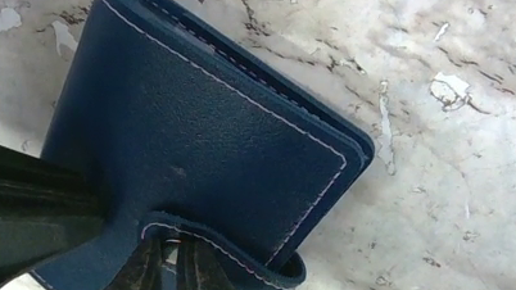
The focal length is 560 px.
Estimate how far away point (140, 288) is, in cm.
10.5
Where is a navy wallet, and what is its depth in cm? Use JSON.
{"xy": [221, 159], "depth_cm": 13.6}
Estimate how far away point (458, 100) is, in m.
0.121
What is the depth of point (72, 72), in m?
0.146
